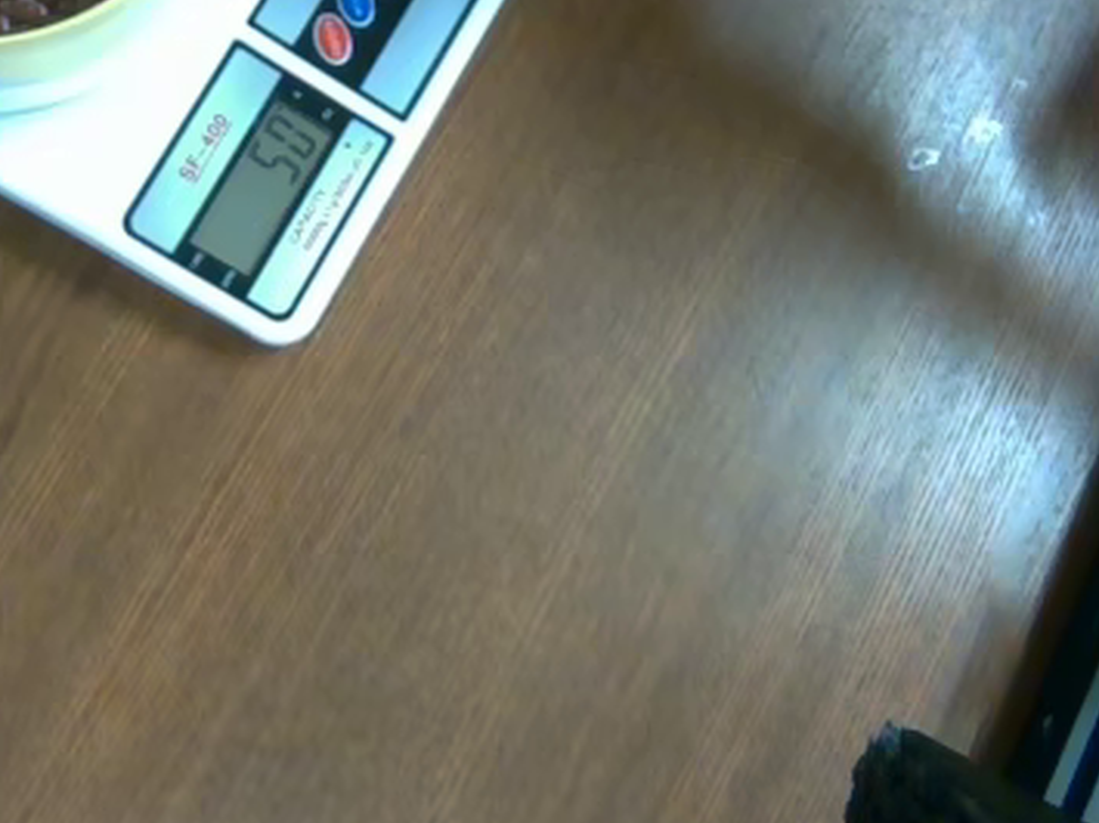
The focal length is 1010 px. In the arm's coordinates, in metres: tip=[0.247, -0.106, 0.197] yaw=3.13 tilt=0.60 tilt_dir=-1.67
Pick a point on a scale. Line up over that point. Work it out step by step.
Scale: pixel (218, 165)
Going straight down, the gripper lands at: (355, 631)
Gap right in the picture ~ -0.043 m
Gap up in the picture ~ 0.137 m
Picture right, in the arm's axes = (cos(yaw), sin(yaw)) = (cos(3.13), sin(3.13)) = (-1.000, 0.012)
Picture up, in the arm's axes = (-sin(yaw), cos(yaw)) = (-0.012, -1.000)
Move = gap right * picture right + gap up * picture up = -0.043 * (-1.000, 0.012) + 0.137 * (-0.012, -1.000) = (0.041, -0.138) m
New position = tip + move = (0.247, -0.106) + (0.041, -0.138) = (0.288, -0.244) m
Distance to move = sqrt(0.041**2 + (-0.138)**2) = 0.144 m
Lined up to begin with (within 0.02 m)? 0.144 >= 0.02, so no
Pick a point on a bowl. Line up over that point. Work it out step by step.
Bowl: pixel (17, 72)
Going straight down, the gripper lands at: (355, 631)
Gap right in the picture ~ -0.093 m
Gap up in the picture ~ 0.147 m
Picture right, in the arm's axes = (cos(yaw), sin(yaw)) = (cos(3.13), sin(3.13)) = (-1.000, 0.012)
Picture up, in the arm's axes = (-sin(yaw), cos(yaw)) = (-0.012, -1.000)
Move = gap right * picture right + gap up * picture up = -0.093 * (-1.000, 0.012) + 0.147 * (-0.012, -1.000) = (0.091, -0.148) m
New position = tip + move = (0.247, -0.106) + (0.091, -0.148) = (0.338, -0.254) m
Distance to move = sqrt(0.091**2 + (-0.148)**2) = 0.174 m
Lined up to begin with (within 0.02 m)? 0.174 >= 0.02, so no
